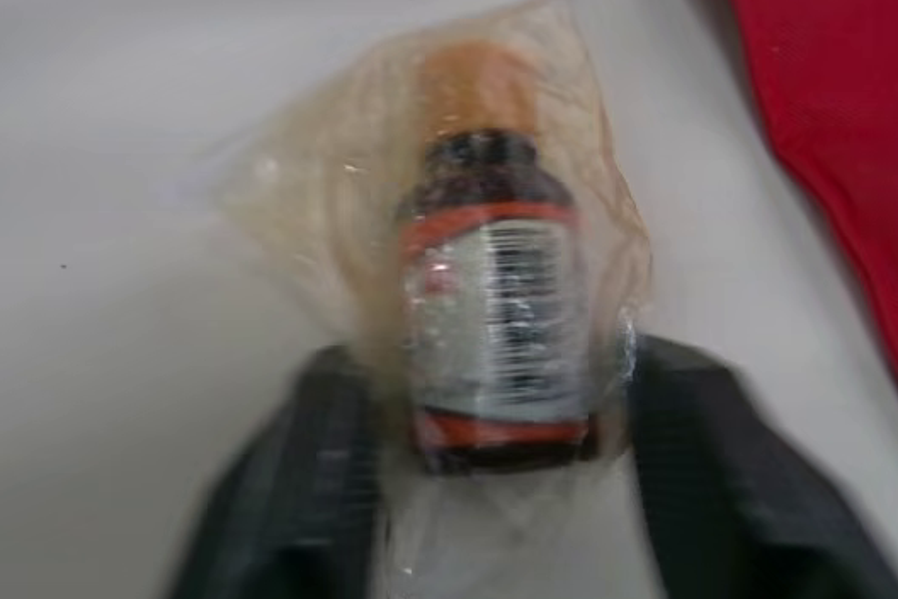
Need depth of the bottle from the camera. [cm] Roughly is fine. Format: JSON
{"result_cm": 9}

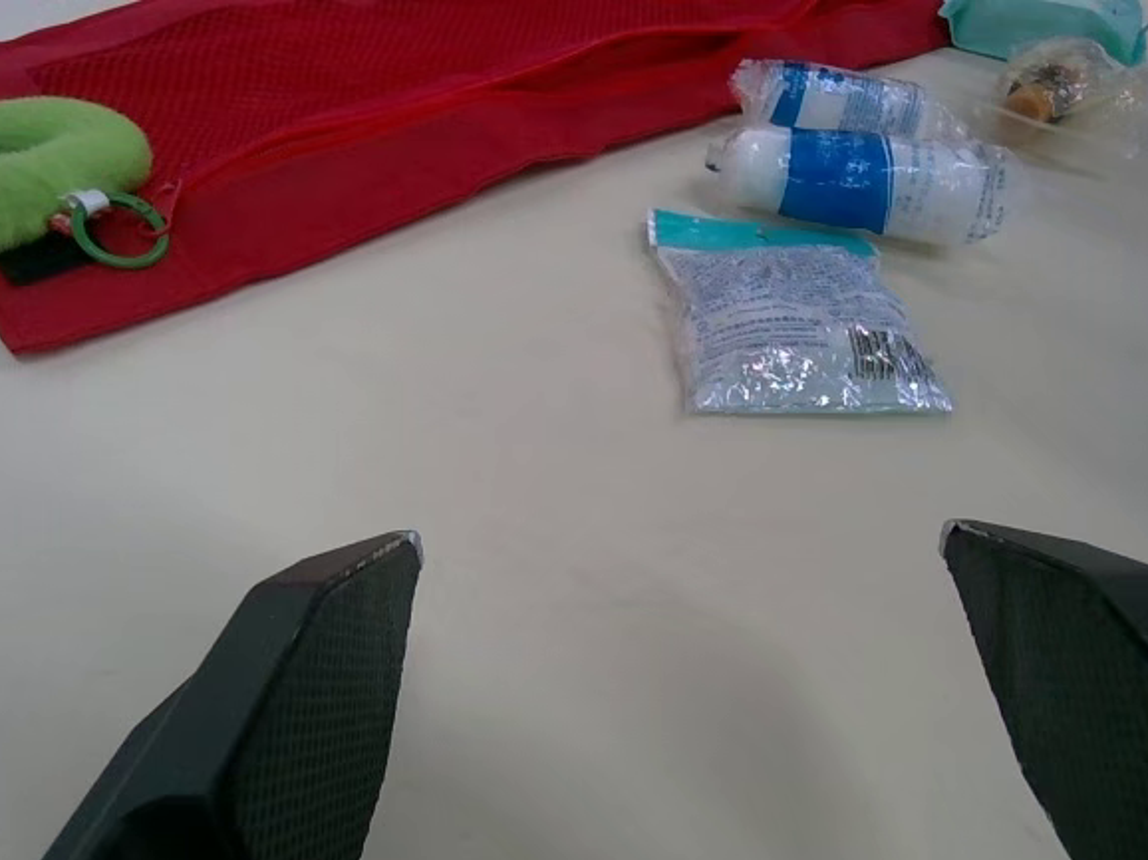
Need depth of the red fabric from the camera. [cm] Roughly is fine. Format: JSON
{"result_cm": 24}

